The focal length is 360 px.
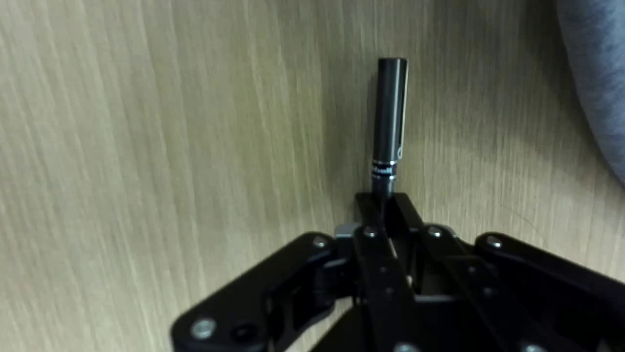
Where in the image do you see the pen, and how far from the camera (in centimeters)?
(390,118), 14.3 centimeters

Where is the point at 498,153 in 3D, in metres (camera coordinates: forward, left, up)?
(0.166, -0.085, 0.011)

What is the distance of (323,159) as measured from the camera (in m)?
0.165

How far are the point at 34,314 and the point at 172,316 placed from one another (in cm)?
7.0

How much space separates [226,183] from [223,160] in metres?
0.011

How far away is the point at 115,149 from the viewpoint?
161 millimetres

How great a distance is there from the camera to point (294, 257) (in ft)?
0.365

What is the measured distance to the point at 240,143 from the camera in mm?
162

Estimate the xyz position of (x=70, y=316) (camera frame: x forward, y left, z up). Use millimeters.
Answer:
(188, 128, -73)

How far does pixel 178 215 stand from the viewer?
0.564 feet

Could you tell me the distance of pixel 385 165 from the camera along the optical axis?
15.1cm

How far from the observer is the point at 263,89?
6.07 inches

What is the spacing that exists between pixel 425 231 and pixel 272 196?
0.074 meters

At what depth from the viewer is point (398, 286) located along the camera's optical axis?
0.301 ft

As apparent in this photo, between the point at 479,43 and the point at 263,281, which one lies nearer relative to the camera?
the point at 263,281

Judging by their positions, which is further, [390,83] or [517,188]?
[517,188]

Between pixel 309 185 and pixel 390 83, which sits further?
pixel 309 185

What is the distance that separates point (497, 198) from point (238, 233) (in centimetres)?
12.7
